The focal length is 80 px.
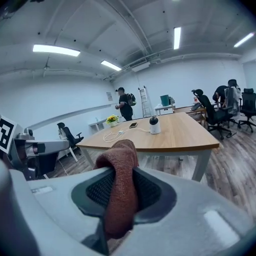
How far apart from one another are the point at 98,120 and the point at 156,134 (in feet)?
11.711

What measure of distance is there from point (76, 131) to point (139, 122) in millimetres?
2780

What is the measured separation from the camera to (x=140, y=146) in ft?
1.348

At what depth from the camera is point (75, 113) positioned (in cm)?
263.4

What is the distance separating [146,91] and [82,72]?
3.408m

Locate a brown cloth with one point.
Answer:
(120,185)

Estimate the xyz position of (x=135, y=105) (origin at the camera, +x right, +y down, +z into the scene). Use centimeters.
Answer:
(49.0, -139.5, 461.8)

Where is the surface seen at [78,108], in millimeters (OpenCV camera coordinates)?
(-2055, -805, 2726)

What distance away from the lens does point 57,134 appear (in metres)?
2.012

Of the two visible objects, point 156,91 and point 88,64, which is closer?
point 88,64

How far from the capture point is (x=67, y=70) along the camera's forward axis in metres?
1.942

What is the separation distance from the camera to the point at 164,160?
1171 mm

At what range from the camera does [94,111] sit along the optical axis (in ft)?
11.242

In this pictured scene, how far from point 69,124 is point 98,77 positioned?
302.8cm

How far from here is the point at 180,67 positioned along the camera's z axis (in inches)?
109.29

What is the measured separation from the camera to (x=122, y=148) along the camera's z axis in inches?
4.32

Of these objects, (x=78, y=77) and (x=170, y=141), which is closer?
(x=170, y=141)

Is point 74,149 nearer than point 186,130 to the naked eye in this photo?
No
